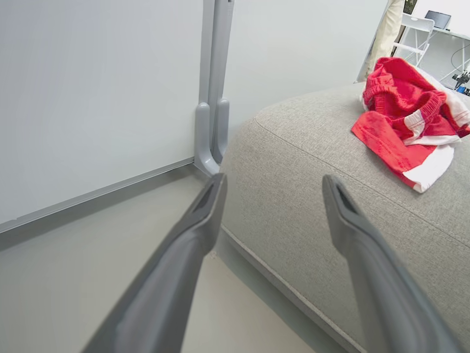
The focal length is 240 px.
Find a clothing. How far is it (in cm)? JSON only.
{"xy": [416, 119], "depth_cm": 30.7}
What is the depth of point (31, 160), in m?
0.38
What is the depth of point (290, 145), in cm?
33.6
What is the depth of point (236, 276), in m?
0.49
